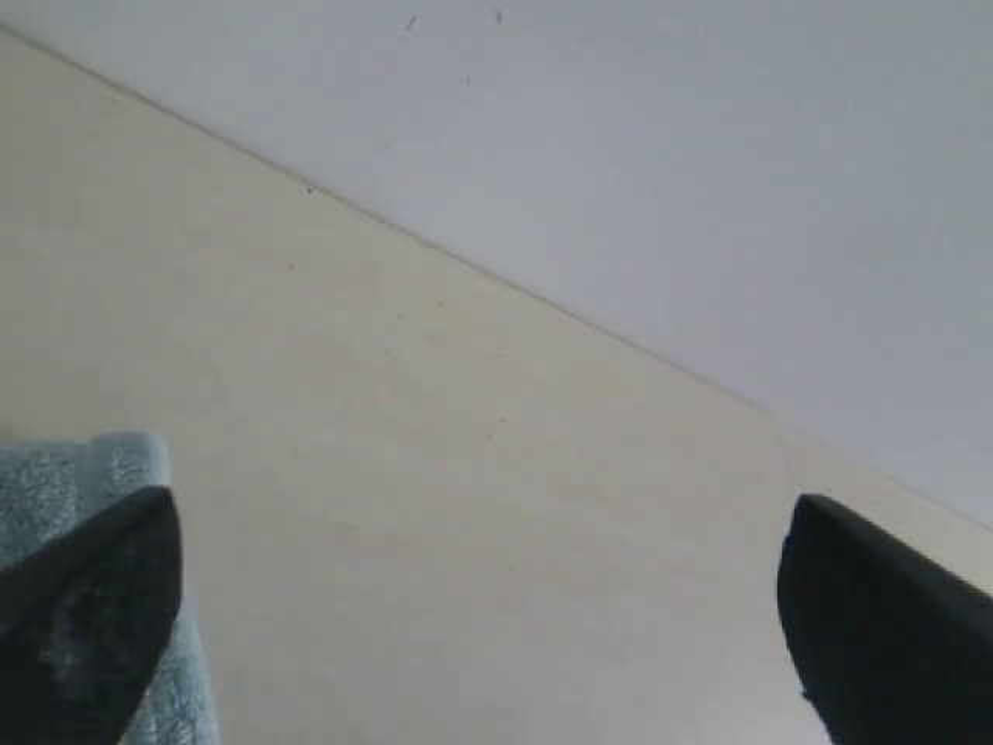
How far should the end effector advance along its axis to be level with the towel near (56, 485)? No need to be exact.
It's 9 cm.
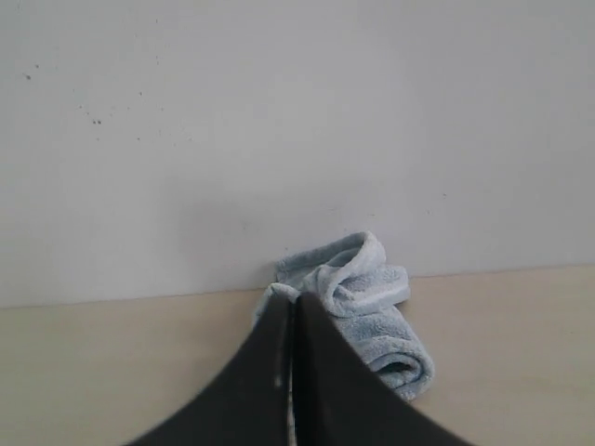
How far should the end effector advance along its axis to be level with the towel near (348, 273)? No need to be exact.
It's 38 cm.
